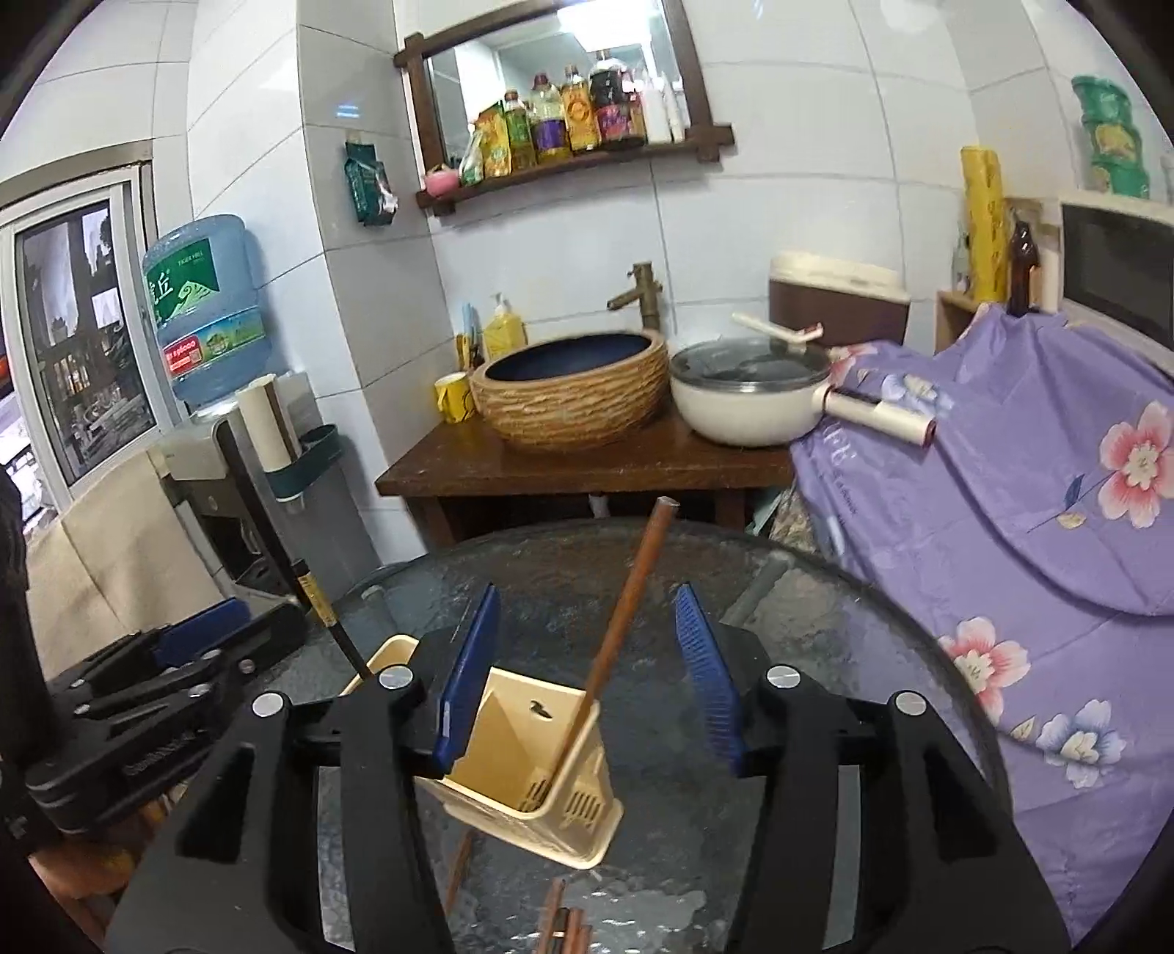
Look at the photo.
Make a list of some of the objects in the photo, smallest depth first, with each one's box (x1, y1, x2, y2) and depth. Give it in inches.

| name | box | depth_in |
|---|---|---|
| beige plastic basket | [369, 635, 624, 869] | 9.8 |
| white pot with lid | [670, 316, 936, 448] | 24.2 |
| brown glass bottle | [623, 70, 648, 145] | 28.8 |
| brass faucet | [607, 262, 663, 331] | 36.4 |
| yellow mug | [434, 371, 475, 423] | 41.9 |
| yellow soap bottle | [482, 293, 528, 361] | 42.2 |

